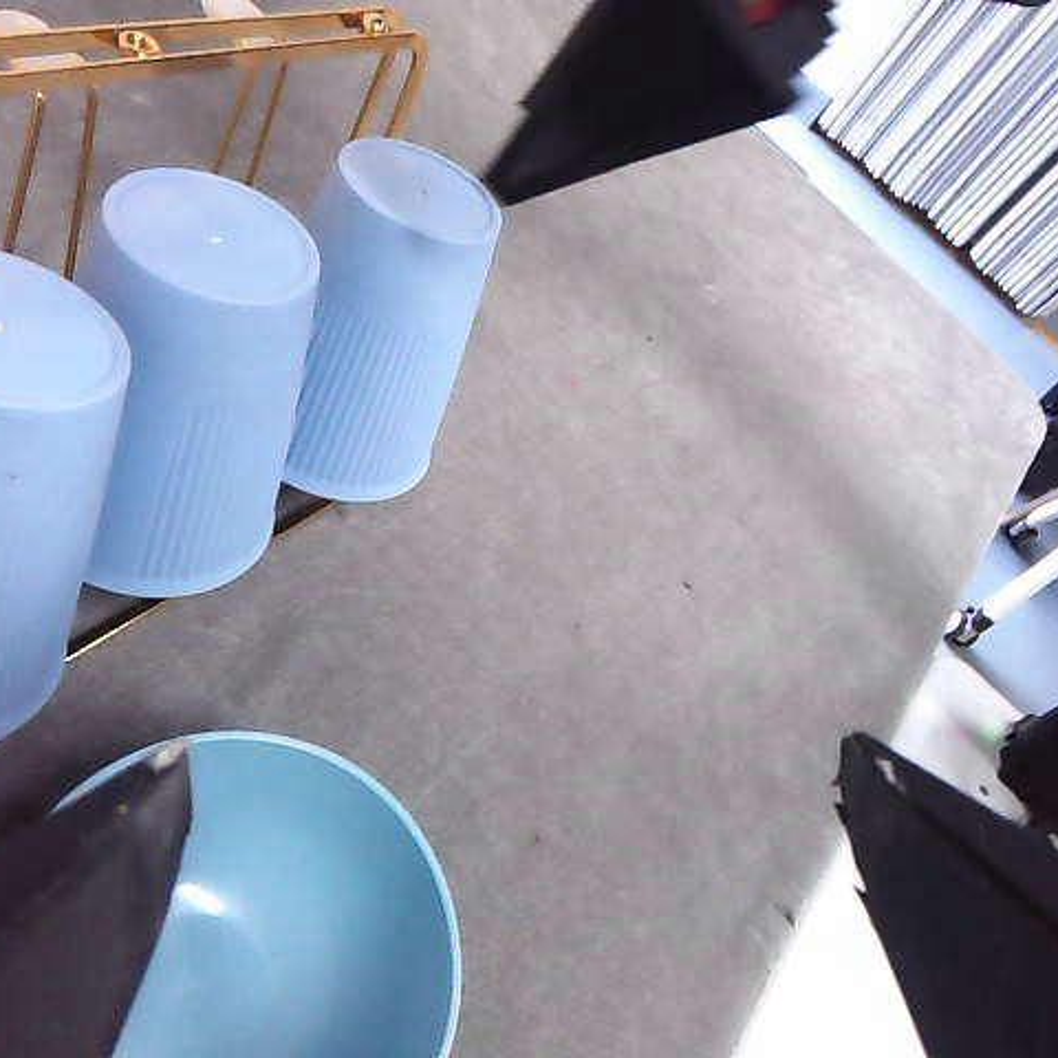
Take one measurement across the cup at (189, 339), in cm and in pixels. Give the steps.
Physical span ≈ 12.8 cm
Edge pixels: (158, 596), (210, 176)
Apparent span = √((210 − 158)² + (596 − 176)²) = 423 px
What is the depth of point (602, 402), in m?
0.57
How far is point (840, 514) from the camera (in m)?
0.61
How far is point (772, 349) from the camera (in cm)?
69.6
